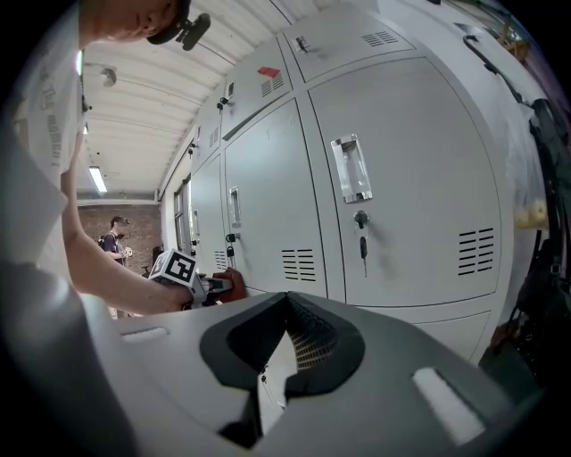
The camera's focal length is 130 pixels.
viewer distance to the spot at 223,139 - 0.380 m.
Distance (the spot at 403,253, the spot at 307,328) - 0.167 m.
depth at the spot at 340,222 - 0.199 m.
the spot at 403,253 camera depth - 0.149 m.
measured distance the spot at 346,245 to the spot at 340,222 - 0.037 m.
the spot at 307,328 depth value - 0.077 m.
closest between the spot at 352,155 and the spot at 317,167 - The spot at 352,155.
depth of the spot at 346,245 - 0.195 m.
